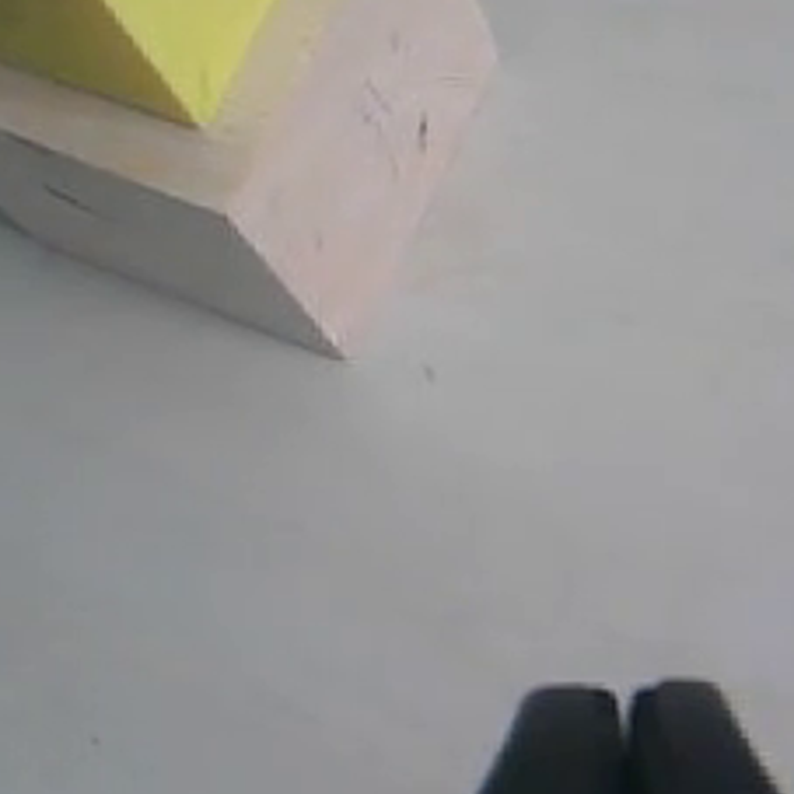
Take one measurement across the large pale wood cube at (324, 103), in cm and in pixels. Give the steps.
Actual span ≈ 10.6 cm
Endpoints: (20, 224), (489, 39)
Apparent span = sqrt((489 - 20)^2 + (224 - 39)^2) = 504 px
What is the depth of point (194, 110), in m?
0.292
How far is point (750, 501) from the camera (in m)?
0.346
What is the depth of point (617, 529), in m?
0.347
